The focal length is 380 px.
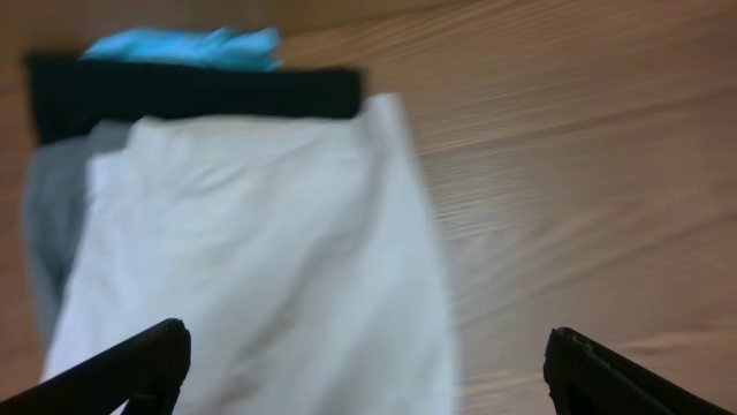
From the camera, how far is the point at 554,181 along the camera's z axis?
36.8cm

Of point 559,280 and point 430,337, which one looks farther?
point 559,280

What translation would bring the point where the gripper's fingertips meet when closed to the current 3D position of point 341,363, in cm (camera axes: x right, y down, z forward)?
(-2.1, 8.4, 18.9)

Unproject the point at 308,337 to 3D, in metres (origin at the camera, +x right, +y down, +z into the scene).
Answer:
(-0.048, 0.098, 0.286)

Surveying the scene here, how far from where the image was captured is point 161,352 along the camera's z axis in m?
0.083

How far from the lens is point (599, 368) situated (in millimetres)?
74

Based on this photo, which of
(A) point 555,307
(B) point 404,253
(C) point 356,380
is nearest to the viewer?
(C) point 356,380

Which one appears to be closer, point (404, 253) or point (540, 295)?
point (404, 253)

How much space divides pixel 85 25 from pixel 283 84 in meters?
0.182

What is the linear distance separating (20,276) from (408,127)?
0.386 metres

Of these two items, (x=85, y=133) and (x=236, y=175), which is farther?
(x=85, y=133)

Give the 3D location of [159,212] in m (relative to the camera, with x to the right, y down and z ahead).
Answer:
(-0.174, 0.003, 0.307)

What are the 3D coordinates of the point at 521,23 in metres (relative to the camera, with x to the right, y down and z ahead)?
(0.165, -0.204, 0.408)

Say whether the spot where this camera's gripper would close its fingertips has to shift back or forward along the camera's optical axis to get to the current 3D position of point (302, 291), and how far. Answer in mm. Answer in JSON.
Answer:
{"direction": "forward", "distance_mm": 199}

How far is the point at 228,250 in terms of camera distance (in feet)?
0.989

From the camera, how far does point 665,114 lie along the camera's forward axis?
38.1cm

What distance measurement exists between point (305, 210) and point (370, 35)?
222 millimetres

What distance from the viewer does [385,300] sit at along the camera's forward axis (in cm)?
30.0

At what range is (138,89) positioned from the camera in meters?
0.349

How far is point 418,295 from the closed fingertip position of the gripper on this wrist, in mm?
221

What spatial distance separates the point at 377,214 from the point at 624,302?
24.5cm

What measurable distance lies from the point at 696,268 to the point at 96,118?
1.908 ft

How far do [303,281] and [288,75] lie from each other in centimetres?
21.3

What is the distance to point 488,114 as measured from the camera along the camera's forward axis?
0.385m

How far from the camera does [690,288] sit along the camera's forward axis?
1.125ft

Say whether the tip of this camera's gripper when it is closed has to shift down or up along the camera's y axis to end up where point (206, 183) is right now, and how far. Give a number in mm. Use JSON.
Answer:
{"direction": "up", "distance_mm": 55}

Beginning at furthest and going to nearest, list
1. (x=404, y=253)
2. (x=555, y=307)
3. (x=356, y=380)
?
(x=555, y=307), (x=404, y=253), (x=356, y=380)
